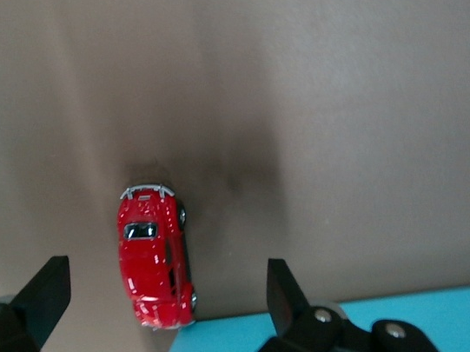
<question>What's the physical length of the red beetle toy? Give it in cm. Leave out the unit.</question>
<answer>10.8</answer>
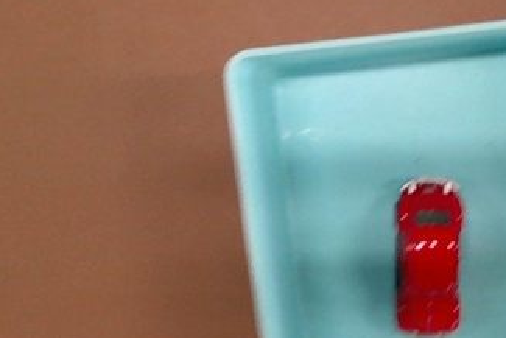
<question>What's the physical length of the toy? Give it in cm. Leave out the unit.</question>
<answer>10.8</answer>
